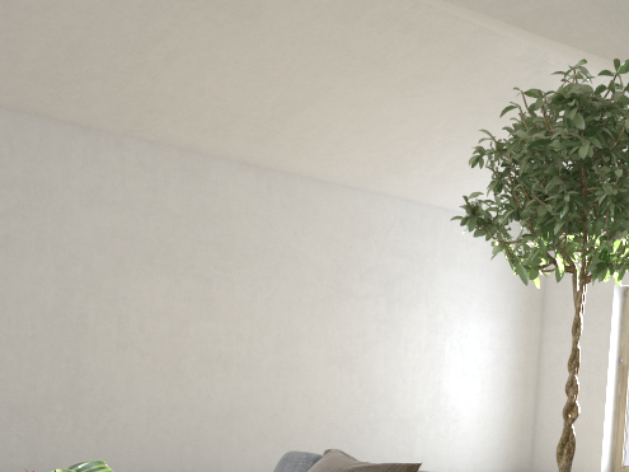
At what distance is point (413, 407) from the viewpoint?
11365 millimetres

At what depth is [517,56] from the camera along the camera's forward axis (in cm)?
927

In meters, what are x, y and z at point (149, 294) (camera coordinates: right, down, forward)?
(-1.35, 0.50, 9.59)

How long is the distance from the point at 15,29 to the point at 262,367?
11.8 ft

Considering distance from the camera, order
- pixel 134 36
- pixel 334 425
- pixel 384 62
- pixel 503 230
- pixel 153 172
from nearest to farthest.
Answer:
1. pixel 503 230
2. pixel 134 36
3. pixel 384 62
4. pixel 153 172
5. pixel 334 425

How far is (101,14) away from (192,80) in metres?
1.05

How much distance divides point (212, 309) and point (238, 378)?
65 centimetres

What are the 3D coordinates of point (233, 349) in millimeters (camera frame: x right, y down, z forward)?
(-713, 997, 10059)

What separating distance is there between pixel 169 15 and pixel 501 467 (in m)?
6.37

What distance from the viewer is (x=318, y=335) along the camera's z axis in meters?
10.6

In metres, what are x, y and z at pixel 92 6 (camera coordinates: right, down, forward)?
(-1.43, -1.47, 7.99)

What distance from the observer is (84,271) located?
9245 millimetres

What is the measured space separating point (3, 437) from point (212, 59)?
323 centimetres

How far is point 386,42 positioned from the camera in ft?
29.0

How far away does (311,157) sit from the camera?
1033cm

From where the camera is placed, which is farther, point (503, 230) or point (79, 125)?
point (79, 125)

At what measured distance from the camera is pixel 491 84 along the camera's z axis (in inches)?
378

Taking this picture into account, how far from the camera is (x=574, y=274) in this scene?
3639mm

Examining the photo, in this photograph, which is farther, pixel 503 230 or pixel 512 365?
pixel 512 365

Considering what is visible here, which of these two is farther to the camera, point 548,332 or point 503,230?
point 548,332

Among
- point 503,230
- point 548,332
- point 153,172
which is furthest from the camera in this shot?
point 548,332

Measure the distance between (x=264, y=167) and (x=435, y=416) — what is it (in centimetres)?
318

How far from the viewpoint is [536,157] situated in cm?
339
